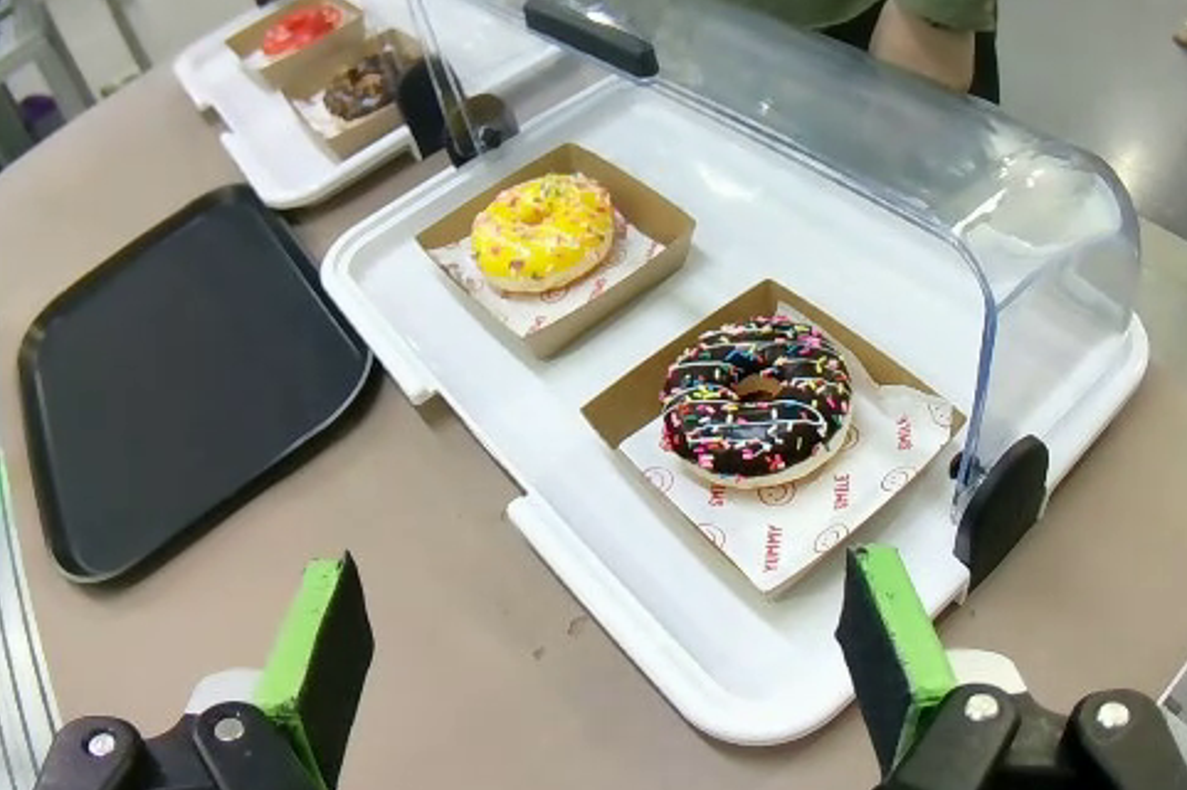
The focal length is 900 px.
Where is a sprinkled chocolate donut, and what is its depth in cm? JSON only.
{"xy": [753, 403], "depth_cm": 40.9}
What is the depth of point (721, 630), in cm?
37.6
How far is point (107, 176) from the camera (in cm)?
79.7
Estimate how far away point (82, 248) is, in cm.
71.2
